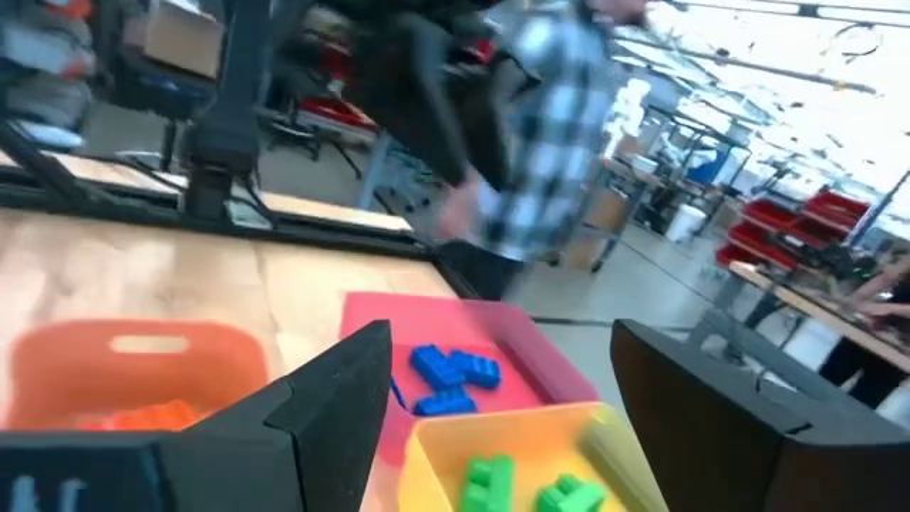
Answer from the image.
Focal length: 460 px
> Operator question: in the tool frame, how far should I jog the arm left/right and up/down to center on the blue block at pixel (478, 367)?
Right 1.4 centimeters; down 25.3 centimeters.
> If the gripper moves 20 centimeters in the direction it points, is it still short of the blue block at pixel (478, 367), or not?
Yes.
